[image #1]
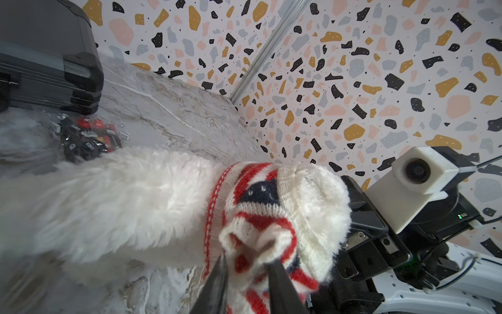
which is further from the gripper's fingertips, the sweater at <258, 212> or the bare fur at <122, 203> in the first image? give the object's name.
The bare fur.

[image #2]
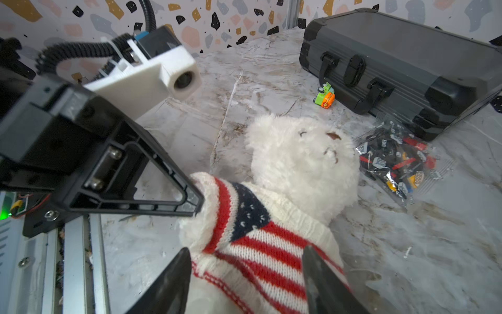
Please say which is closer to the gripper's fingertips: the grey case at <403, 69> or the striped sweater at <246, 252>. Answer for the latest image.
The striped sweater.

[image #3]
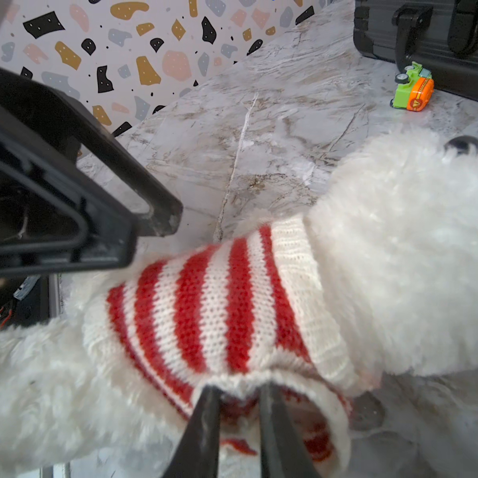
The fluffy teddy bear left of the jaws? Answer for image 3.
No.

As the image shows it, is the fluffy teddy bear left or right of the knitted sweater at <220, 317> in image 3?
Right.

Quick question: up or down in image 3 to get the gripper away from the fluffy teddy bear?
Down.

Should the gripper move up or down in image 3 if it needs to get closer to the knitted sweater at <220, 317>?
Up.

